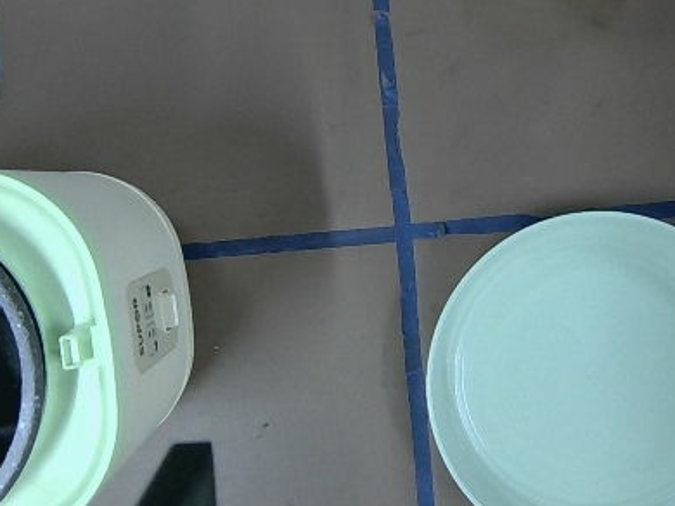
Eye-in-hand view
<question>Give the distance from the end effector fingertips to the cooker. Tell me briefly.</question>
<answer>I'd put it at 367 mm.</answer>
